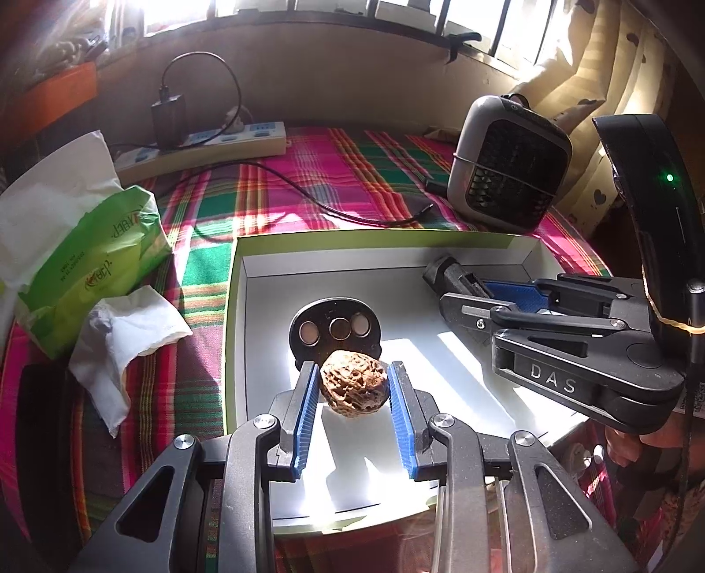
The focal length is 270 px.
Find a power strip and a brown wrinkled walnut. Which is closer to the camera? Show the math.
Power strip: pixel (206, 147), depth ≈ 24.9 cm
Brown wrinkled walnut: pixel (354, 388), depth ≈ 10.7 cm
Depths: 10.7 < 24.9
Closer: brown wrinkled walnut
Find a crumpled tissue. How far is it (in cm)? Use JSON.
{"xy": [123, 339], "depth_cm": 10.2}
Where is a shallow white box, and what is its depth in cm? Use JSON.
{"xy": [246, 259], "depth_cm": 15.3}
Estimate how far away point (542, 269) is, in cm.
19.4
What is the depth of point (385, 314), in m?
0.17
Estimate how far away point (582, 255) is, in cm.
27.5
